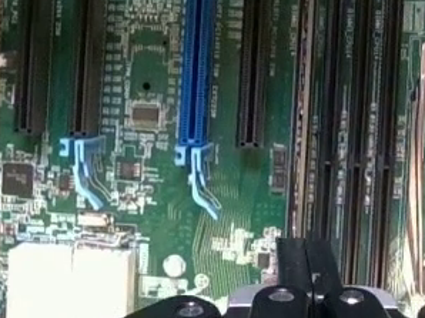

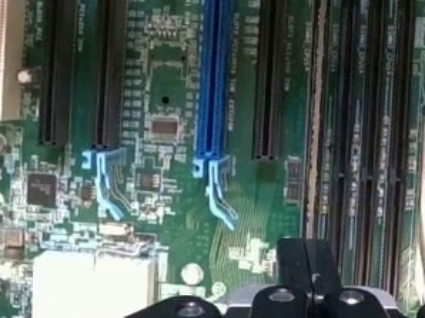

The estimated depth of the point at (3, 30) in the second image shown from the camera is 8.2 inches.
